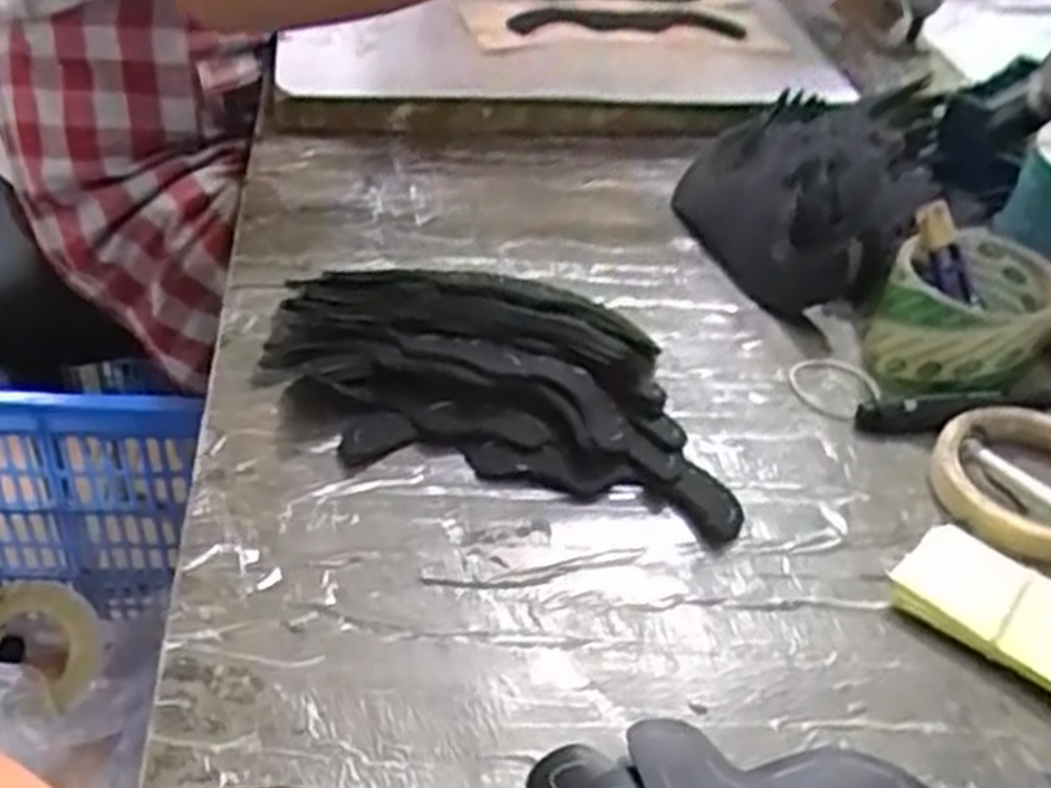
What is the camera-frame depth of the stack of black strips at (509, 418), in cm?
58.2
